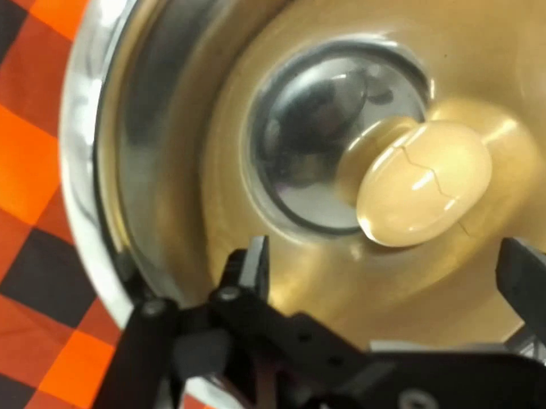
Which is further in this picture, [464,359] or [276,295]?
[276,295]

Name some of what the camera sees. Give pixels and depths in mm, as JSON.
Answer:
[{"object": "tan egg", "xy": [425, 184], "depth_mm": 172}]

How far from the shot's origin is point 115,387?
8.5 cm

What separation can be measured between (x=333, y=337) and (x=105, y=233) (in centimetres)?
8.0

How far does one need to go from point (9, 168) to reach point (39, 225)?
28mm

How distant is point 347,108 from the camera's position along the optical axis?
185mm

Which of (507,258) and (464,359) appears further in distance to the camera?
(507,258)

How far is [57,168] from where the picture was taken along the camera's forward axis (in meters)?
0.193

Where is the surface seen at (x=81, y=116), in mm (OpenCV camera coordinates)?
(-55, -26, 126)

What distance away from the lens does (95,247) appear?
0.134 m

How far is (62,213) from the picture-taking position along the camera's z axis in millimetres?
199

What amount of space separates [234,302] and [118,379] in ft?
0.112

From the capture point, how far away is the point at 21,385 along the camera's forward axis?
222 millimetres

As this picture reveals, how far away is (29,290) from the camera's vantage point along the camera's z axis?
0.683 ft

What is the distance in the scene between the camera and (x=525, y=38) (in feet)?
0.496

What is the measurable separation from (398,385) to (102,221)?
0.327 feet

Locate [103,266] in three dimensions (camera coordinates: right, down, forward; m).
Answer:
(-0.053, 0.019, 0.135)
